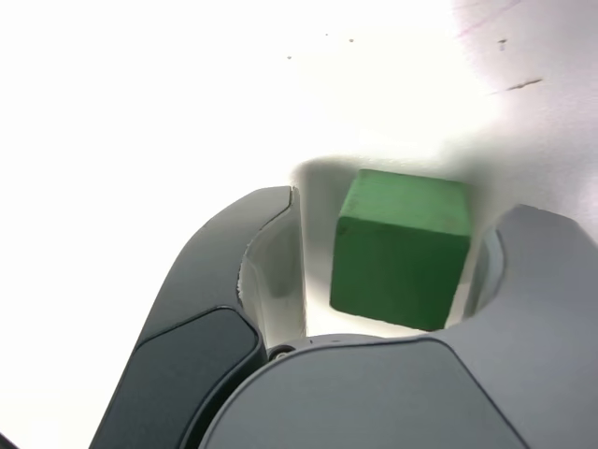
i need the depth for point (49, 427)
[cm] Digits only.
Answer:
39.3
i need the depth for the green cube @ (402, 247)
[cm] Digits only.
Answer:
10.8
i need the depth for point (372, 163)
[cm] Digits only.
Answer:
13.9
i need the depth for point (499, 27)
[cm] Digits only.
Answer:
10.7
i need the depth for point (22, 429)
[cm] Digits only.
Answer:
42.1
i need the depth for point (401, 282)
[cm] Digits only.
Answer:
11.3
